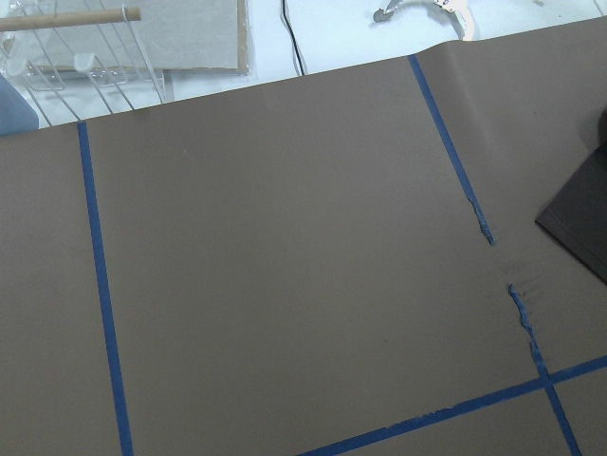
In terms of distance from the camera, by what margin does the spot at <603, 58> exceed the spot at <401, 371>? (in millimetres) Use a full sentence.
The additional distance from the camera to the spot at <603, 58>, beyond the spot at <401, 371>, is 135mm.

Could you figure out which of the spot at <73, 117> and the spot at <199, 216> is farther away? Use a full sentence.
Comparing the spot at <73, 117> with the spot at <199, 216>, the object at greater depth is the spot at <73, 117>.

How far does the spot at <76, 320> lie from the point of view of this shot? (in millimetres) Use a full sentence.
The scene depth at the spot at <76, 320> is 433mm.

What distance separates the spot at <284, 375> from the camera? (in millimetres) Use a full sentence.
The z-distance from the camera to the spot at <284, 375> is 427mm.

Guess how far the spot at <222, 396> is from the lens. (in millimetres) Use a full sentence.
In camera coordinates, the spot at <222, 396> has a depth of 419mm.

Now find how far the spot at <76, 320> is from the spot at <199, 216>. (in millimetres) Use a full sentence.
The distance from the spot at <199, 216> to the spot at <76, 320> is 158mm.

